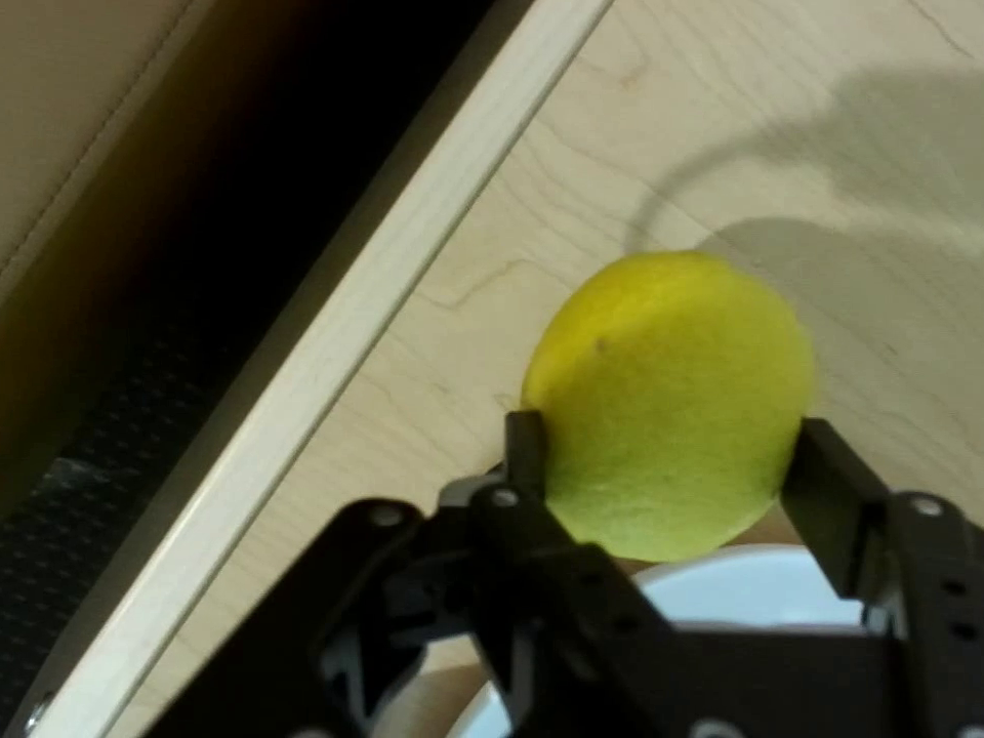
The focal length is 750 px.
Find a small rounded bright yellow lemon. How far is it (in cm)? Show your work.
Pixel: (667, 377)
Edge pixels: (531, 361), (792, 448)
Size in pixels = √((792 − 531)² + (448 − 361)²) = 275 px
Real size ≈ 5.9 cm
Depth = focal length × real size / size in pixels = 750 × 5.9 / 275 = 16.1 cm
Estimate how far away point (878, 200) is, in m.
0.273
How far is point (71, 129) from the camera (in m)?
0.223
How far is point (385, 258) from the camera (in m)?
0.225
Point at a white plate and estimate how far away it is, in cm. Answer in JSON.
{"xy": [754, 587], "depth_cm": 28.3}
